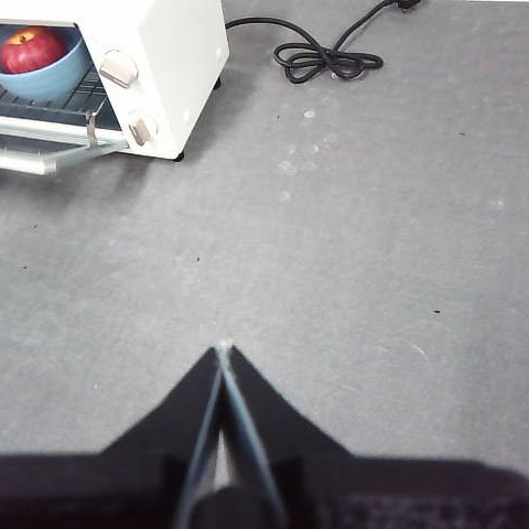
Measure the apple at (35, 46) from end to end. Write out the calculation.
Physical size: about 7.3 cm
Opposite edges: (0, 64), (58, 35)
Apparent size = sqrt((58 - 0)^2 + (64 - 35)^2) = 65 px
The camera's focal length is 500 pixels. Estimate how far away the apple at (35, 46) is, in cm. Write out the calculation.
Distance = focal length * physical size / apparent size = 500 * 7.3 / 65 = 56.2 cm
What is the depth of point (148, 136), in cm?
57.2
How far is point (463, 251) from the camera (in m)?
0.51
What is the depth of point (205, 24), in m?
0.60
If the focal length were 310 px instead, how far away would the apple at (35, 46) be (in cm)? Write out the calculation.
Distance = focal length * physical size / apparent size = 310 * 7.3 / 65 = 34.8 cm
